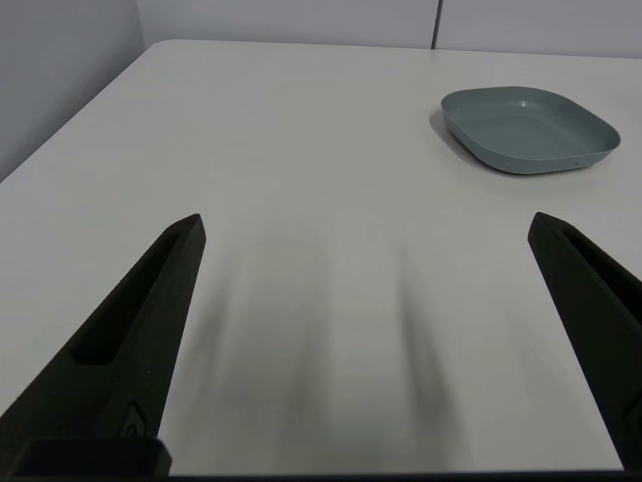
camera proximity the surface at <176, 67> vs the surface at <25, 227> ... The surface at <25, 227>
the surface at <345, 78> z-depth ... 494 mm
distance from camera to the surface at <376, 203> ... 312 mm
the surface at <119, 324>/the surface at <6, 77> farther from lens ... The surface at <6, 77>
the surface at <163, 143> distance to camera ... 377 mm
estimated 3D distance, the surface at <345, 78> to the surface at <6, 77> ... 315 mm
